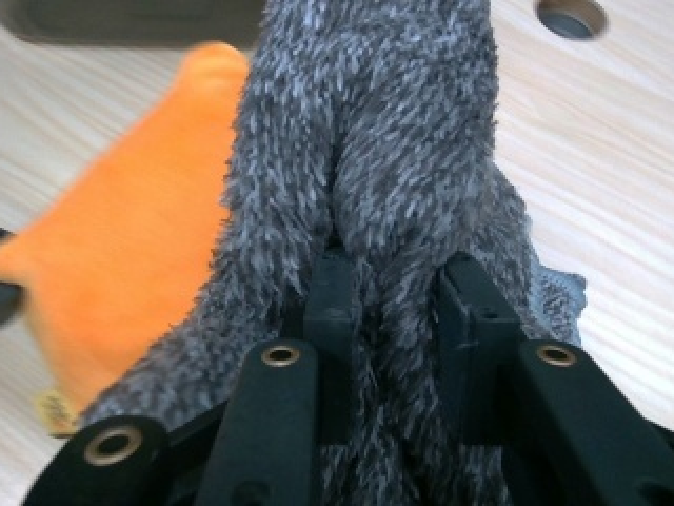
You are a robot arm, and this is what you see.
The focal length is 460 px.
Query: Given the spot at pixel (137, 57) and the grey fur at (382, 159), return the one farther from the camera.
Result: spot at pixel (137, 57)
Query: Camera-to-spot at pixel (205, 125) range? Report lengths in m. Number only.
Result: 0.152
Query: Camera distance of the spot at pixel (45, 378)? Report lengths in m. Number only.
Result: 0.198
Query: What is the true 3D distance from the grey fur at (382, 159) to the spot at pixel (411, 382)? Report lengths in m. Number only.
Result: 0.041
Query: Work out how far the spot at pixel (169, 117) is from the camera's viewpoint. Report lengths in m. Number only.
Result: 0.154
